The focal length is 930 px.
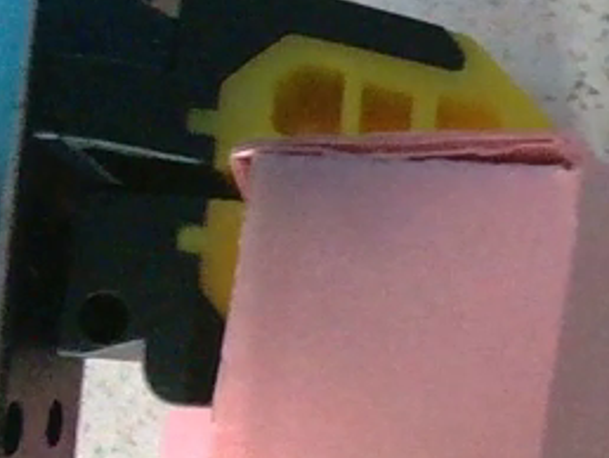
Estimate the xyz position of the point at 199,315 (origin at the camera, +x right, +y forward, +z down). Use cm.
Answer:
(-1.3, 11.4, 1.1)

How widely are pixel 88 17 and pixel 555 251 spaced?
0.067 meters

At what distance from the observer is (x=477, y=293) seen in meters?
0.085

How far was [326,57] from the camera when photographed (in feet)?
0.404

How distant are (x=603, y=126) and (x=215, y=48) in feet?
0.328

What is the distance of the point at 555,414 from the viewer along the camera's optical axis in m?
0.079

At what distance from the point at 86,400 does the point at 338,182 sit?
26.2cm

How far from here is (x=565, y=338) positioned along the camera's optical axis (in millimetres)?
80

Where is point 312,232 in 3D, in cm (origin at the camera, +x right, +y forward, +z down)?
(0.1, 9.8, 0.0)

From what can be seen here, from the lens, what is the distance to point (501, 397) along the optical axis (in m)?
0.081

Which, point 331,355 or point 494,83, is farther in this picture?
point 494,83

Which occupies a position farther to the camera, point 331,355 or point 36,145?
point 36,145

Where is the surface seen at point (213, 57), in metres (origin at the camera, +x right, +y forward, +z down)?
(-0.011, 0.119, -0.021)

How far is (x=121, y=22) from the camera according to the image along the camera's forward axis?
4.65 inches

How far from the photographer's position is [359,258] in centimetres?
9.4

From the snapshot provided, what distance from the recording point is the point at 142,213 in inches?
4.63

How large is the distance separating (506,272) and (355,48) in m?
0.051

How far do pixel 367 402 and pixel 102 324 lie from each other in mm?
44

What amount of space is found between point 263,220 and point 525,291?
0.106 feet

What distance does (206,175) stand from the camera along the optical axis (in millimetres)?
122
